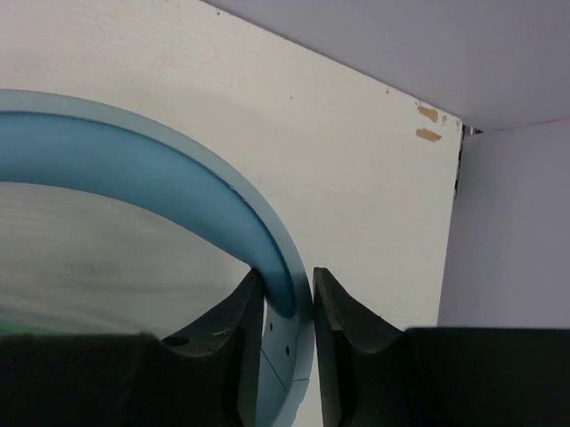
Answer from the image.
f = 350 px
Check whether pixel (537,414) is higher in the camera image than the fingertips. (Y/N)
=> N
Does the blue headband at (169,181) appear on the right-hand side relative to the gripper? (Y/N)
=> N
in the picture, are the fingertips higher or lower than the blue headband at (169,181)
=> lower
